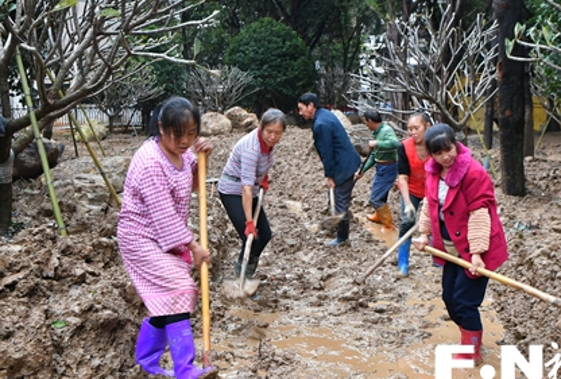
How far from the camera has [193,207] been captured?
7285 mm

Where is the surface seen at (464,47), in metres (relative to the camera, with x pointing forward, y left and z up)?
(13.28, -3.93, 3.02)

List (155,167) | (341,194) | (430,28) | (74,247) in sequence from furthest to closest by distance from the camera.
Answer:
(430,28) > (341,194) > (74,247) > (155,167)

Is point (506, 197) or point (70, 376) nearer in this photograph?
point (70, 376)

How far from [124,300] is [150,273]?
1.12m

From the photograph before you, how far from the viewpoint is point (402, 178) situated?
5.61m

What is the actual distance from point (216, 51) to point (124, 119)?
14.1 ft

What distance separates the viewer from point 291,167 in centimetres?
1303

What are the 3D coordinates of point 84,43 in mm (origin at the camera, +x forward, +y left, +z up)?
(5405, 1631, 1218)

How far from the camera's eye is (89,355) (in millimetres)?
3685

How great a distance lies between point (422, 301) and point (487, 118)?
10.5 metres

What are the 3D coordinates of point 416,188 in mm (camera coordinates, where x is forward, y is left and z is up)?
(5908, -1266, 13)

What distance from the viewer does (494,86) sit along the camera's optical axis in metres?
15.0

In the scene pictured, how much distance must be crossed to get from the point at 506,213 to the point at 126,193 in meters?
5.24

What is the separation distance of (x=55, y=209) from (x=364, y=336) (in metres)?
2.61

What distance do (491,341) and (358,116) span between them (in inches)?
750

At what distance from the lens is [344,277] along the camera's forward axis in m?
5.97

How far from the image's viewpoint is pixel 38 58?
4934 millimetres

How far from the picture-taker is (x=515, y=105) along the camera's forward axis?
27.1 ft

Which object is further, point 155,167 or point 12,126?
point 12,126

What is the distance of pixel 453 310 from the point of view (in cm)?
396

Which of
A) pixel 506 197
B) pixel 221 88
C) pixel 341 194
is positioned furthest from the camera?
pixel 221 88

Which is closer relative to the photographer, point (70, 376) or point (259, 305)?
point (70, 376)
